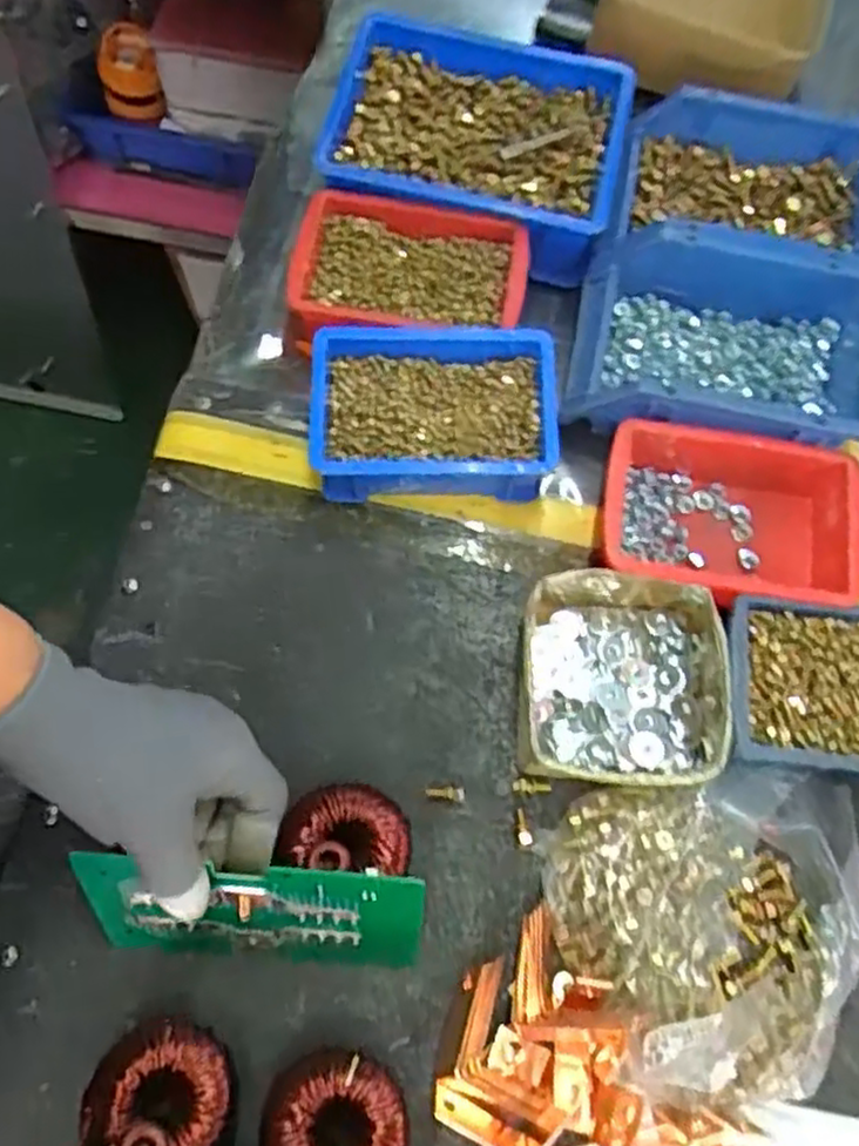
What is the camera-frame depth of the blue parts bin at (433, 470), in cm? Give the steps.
Edges: (308, 414), (558, 414)
Real size across the view ≈ 15.8 cm
Size in the image = 558 - 308 = 250 px
Focal length ≈ 830 px
Depth = focal length × real size / size in the image = 830 × 15.8 / 250 = 52.5 cm
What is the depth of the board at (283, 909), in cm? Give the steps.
Edges: (68, 861), (425, 885)
Real size across the view ≈ 18.8 cm
Size in the image = √((425 - 68)² + (885 - 861)²) = 358 px
Depth = focal length × real size / size in the image = 830 × 18.8 / 358 = 43.6 cm
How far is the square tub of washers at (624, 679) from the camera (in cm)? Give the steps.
Edges: (624, 574), (624, 787)
Real size across the view ≈ 12.3 cm
Size in the image = 787 - 574 = 213 px
Depth = focal length × real size / size in the image = 830 × 12.3 / 213 = 47.9 cm
